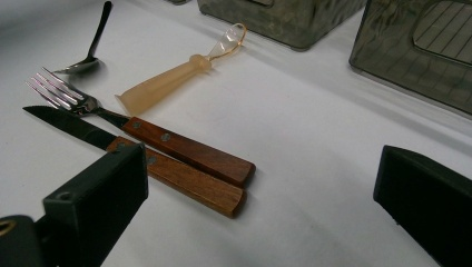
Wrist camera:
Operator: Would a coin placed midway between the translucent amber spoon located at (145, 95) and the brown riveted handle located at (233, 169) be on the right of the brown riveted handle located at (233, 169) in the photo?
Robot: no
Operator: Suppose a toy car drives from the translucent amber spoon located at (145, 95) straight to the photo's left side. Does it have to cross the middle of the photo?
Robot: no
